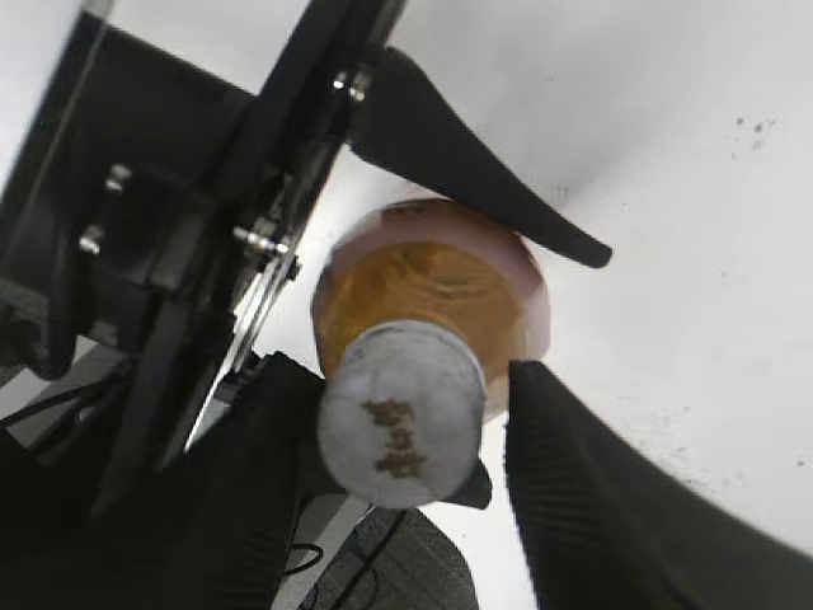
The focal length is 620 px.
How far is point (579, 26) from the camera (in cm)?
29.8
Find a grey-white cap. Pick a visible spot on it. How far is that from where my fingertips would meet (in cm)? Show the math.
Where the fingertips would meet: at (403, 412), depth ≈ 12.1 cm
Grey-white cap: at (404, 394), depth ≈ 10.6 cm
Ahead = object depth - fingertip depth = 10.6 - 12.1 = -1.5 cm
Right of the fingertips ≈ 0.0 cm
Down from the fingertips ≈ -0.6 cm
Distance = √(ahead² + right² + down²) = √((-1.5)² + 0.0² + (-0.6)²) = 1.6 cm
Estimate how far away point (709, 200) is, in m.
0.306
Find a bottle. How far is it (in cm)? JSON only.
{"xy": [430, 298], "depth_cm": 14.1}
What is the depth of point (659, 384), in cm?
32.5
